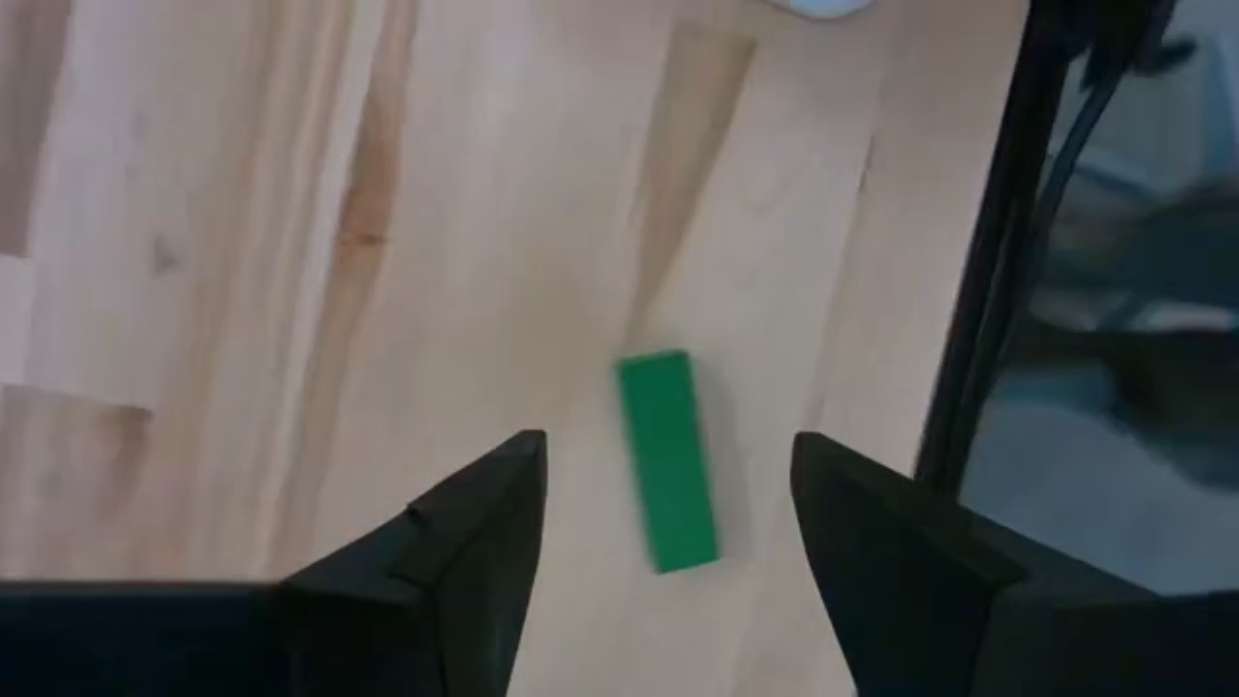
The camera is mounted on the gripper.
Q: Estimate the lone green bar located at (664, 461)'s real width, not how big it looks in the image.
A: About 2.6 cm.
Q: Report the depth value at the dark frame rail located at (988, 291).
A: The dark frame rail located at (988, 291) sits about 25.4 cm away.
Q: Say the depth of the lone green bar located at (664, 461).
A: 22.2 cm from the camera.
